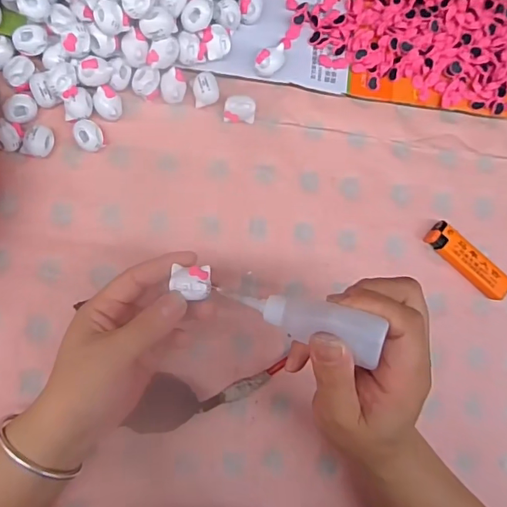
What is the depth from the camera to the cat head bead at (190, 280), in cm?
28.3
